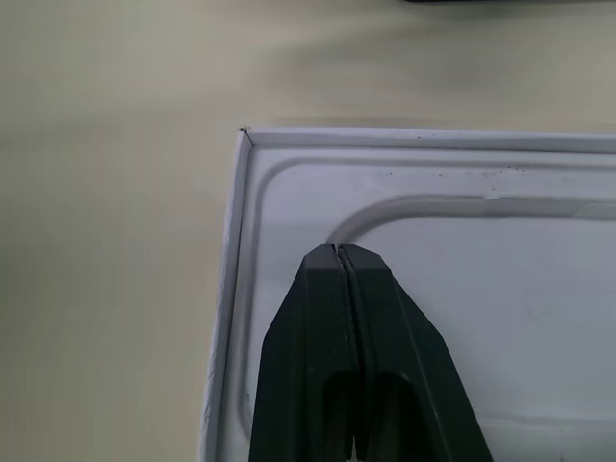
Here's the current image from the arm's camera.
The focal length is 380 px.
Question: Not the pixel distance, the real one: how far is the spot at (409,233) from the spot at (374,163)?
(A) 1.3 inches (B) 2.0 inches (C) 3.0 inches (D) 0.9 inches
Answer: D

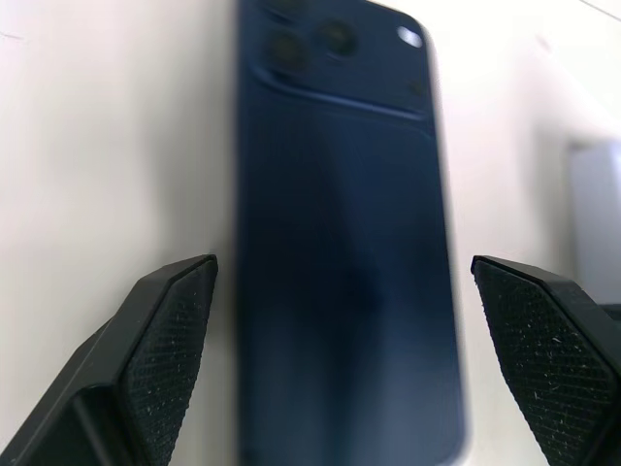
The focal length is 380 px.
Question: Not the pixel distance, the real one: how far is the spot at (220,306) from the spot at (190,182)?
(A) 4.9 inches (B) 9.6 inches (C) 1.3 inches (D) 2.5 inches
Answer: C

